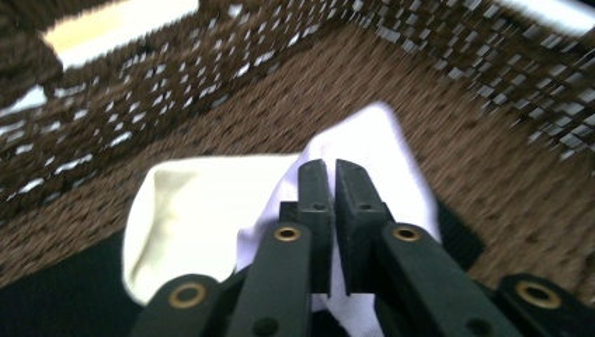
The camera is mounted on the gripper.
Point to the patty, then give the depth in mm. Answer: No patty in view, so I can't say.
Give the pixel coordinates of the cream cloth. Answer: column 188, row 211
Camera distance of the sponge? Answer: I can't find the sponge in this picture.
